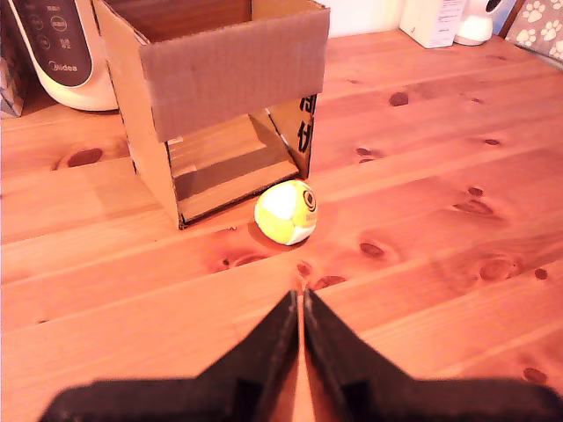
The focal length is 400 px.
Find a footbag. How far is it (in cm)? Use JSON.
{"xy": [286, 212], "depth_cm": 34.0}
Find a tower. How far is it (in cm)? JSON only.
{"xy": [212, 98], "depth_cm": 30.4}
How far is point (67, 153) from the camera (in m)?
0.443
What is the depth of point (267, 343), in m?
0.091
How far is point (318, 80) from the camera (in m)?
0.353
